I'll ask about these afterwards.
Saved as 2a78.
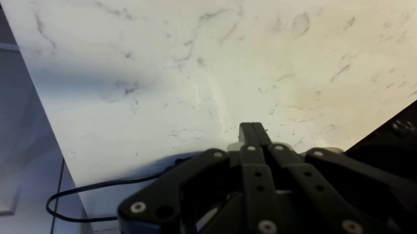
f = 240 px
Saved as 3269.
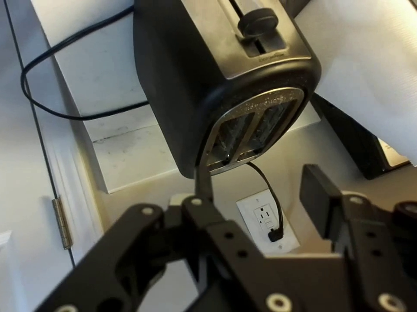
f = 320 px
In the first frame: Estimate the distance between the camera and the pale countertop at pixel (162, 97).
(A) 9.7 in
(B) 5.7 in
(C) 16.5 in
A
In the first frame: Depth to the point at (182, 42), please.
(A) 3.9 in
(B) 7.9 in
B
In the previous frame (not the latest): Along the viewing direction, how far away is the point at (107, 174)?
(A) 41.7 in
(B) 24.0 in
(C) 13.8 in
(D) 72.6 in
C
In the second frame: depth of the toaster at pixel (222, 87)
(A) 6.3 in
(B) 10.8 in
B
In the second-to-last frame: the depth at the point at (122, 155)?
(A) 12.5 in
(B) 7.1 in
A
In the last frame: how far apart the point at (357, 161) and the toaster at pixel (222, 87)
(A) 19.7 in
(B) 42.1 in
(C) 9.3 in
A
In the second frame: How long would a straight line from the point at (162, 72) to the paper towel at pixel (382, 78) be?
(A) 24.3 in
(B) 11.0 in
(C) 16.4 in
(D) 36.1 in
B
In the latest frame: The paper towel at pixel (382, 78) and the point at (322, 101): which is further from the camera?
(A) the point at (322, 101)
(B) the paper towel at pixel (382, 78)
A
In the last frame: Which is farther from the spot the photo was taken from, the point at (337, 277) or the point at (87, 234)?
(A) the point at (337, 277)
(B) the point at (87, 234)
B
